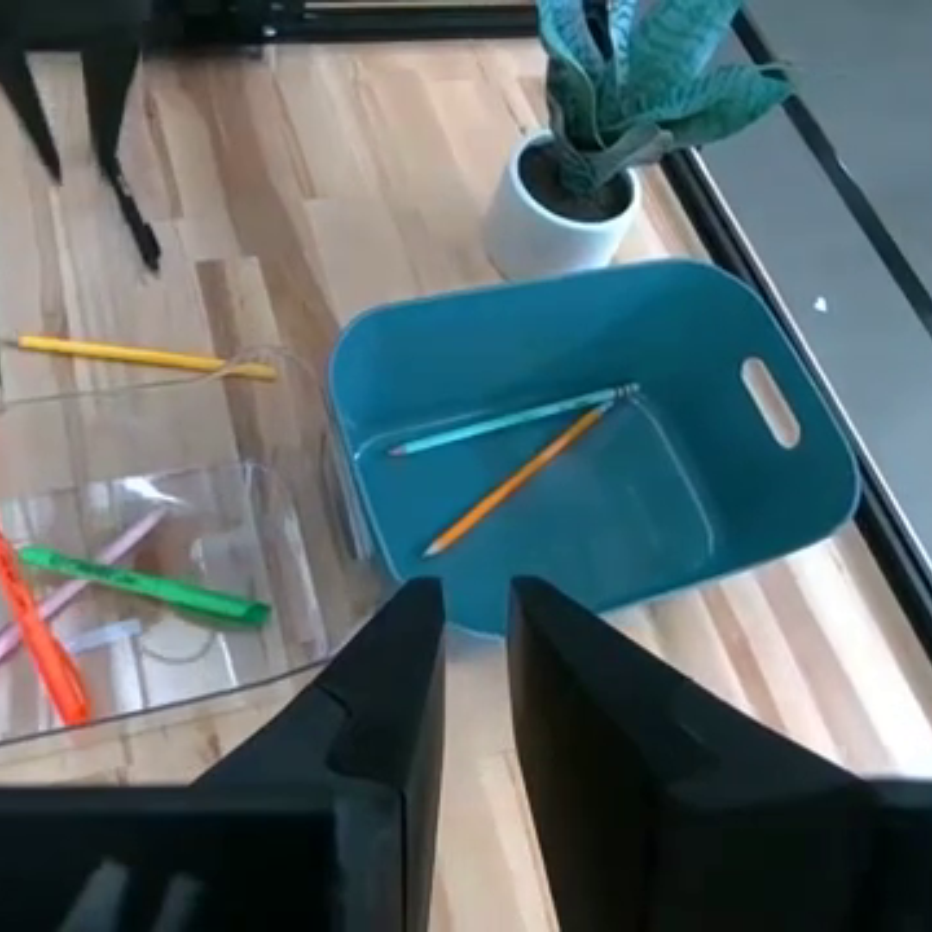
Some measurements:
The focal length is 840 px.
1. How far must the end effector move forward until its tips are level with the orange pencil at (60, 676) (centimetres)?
28.0 centimetres ahead.
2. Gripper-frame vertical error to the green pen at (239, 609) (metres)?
The gripper should go 0.186 metres down.
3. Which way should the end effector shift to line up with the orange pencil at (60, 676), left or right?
Left, judging by the image.
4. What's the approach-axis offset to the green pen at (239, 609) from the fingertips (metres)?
It's 0.322 metres.
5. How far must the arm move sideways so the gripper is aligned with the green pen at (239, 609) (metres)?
Maybe 0.106 metres left.
